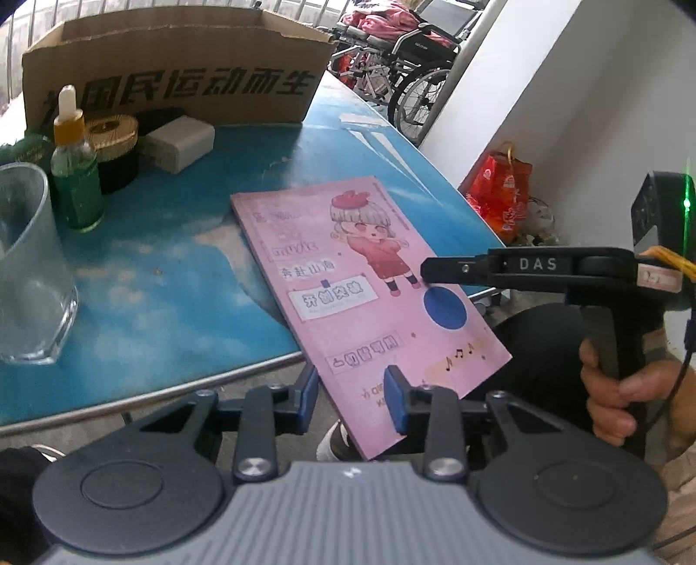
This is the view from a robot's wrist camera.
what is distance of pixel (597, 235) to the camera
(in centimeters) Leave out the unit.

121.7

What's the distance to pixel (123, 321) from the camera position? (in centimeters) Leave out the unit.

14.9

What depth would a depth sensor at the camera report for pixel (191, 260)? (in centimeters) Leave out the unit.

18.9

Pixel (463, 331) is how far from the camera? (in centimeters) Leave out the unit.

22.2

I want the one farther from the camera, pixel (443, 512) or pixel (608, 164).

pixel (608, 164)

